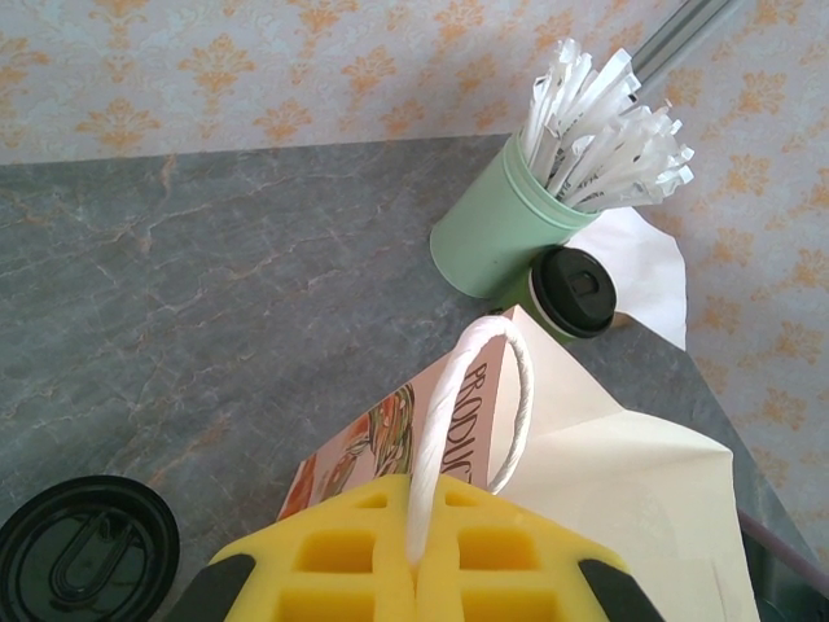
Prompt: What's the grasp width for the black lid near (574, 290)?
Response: In reality, the black lid near (574, 290) is 0.084 m wide.

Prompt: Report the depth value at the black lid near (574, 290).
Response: The z-distance from the camera to the black lid near (574, 290) is 0.438 m.

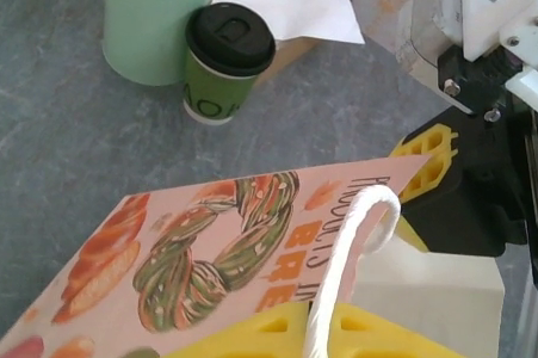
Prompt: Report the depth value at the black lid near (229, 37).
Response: The z-distance from the camera to the black lid near (229, 37) is 0.447 m.

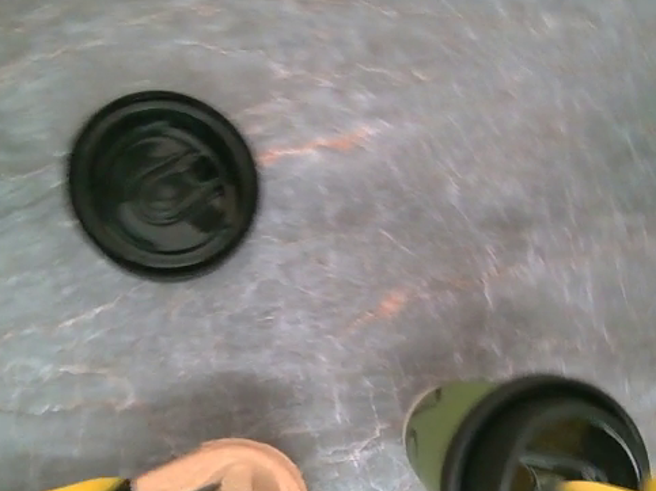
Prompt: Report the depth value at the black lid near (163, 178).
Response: The z-distance from the camera to the black lid near (163, 178) is 0.268 m.

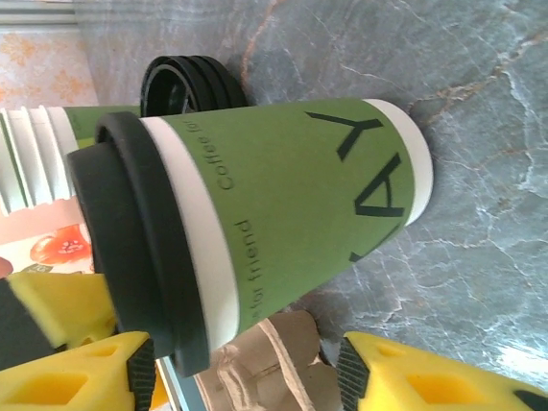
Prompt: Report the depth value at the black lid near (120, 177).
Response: The z-distance from the camera to the black lid near (120, 177) is 0.098 m.

